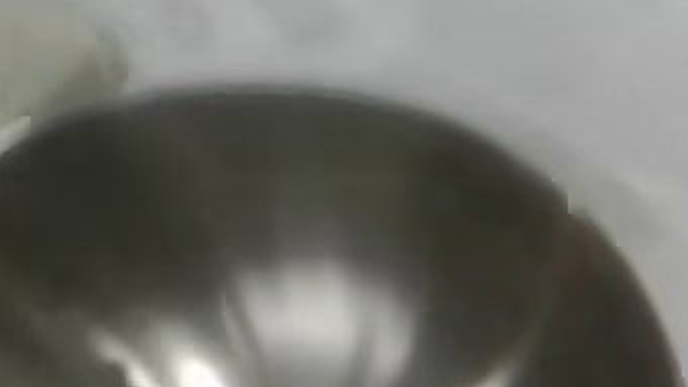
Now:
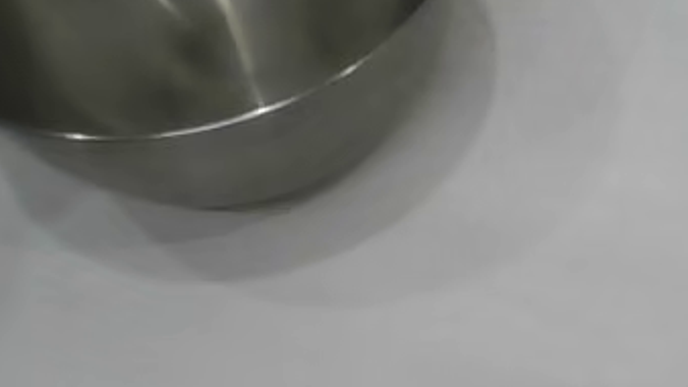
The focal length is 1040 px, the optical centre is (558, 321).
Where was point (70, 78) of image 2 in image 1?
out of view
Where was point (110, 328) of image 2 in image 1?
out of view
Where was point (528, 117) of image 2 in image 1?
out of view
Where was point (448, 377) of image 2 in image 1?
out of view
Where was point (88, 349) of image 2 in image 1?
out of view
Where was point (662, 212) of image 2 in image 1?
out of view
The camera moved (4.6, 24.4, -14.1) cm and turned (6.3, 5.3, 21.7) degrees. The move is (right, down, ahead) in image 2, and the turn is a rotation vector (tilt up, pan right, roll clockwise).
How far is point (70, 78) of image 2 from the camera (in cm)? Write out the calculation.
Same point in image 1: out of view, so can't triangulate
Depth ~ 38.9 cm
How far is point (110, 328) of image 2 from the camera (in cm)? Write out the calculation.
Same point in image 1: out of view, so can't triangulate
Depth ~ 36.2 cm
